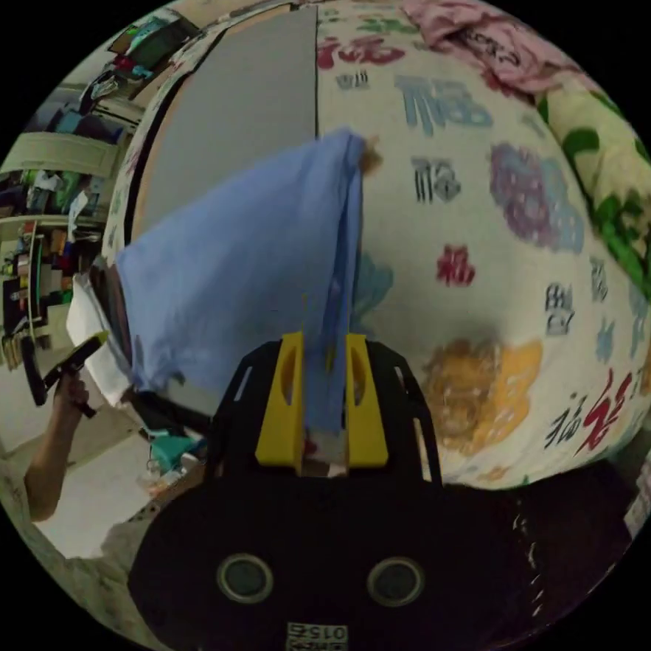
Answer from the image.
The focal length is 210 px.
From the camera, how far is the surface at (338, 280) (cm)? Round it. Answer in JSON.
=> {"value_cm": 26}
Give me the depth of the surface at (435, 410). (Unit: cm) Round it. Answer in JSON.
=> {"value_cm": 25}
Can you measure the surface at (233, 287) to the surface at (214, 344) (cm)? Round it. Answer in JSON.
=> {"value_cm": 11}
